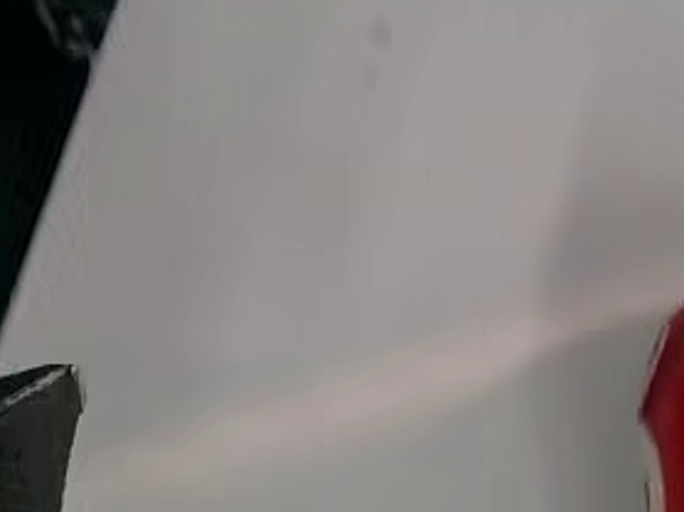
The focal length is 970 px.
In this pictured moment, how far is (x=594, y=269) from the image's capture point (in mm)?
217

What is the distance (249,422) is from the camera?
22.4 cm

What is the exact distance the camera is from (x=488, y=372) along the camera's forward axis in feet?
0.71

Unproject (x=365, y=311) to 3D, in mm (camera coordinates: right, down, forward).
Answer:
(5, 13, 226)

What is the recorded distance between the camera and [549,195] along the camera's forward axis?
0.735 ft

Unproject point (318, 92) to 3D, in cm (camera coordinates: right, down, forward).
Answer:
(-0.6, -4.0, 24.4)

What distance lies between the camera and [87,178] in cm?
25.4

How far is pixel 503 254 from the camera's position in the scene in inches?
8.76

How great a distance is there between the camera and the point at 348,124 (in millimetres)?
240

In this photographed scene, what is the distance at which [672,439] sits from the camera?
0.550 feet

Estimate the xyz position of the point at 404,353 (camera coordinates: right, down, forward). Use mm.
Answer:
(14, 22, 221)

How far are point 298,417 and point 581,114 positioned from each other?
0.10 metres

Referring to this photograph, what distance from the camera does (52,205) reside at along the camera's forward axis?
0.26 m
